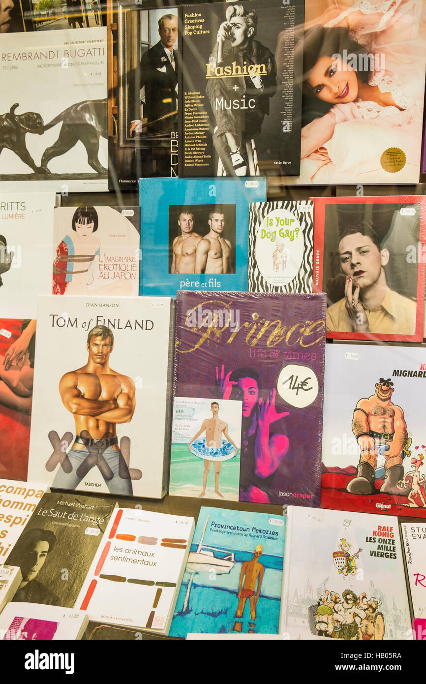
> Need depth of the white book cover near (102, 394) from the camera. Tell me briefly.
94.7 centimeters or so.
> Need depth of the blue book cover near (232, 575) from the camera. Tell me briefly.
79.3 centimeters or so.
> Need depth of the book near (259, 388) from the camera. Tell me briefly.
90.6 centimeters or so.
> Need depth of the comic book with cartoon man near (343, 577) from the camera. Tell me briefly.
78.0 centimeters or so.
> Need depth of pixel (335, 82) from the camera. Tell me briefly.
89.9 centimeters or so.
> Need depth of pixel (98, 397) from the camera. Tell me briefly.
94.8 centimeters or so.
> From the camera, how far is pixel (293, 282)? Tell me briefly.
92.3 centimeters, roughly.
